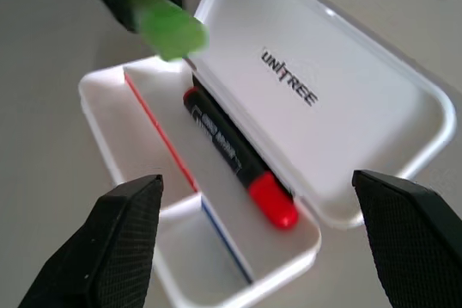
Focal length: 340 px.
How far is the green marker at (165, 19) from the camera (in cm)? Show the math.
Real size ≈ 2.6 cm
Opposite edges: (145, 40), (178, 7)
Apparent size = sqrt((178 - 145)^2 + (40 - 7)^2) = 47 px
Distance = focal length * real size / apparent size = 340 * 2.6 / 47 = 18.8 cm
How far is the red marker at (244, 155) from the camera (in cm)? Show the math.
Real size ≈ 1.9 cm
Opposite edges: (230, 166), (253, 149)
Apparent size = sqrt((253 - 230)^2 + (166 - 149)^2) = 29 px
Distance = focal length * real size / apparent size = 340 * 1.9 / 29 = 22.3 cm
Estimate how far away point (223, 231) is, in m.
0.20
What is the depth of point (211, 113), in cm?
24.7
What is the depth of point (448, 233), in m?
0.06
